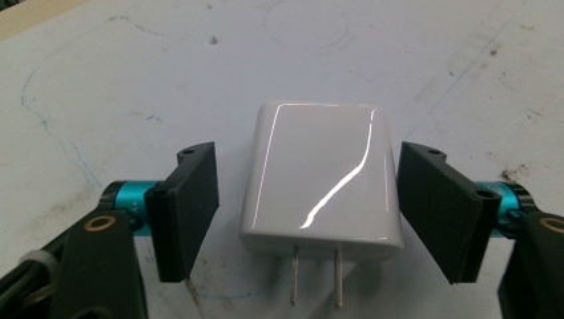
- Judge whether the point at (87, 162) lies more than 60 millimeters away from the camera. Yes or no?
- Yes.
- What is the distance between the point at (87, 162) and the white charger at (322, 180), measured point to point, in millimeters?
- 104 millimeters.
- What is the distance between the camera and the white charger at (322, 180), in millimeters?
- 88 millimeters.
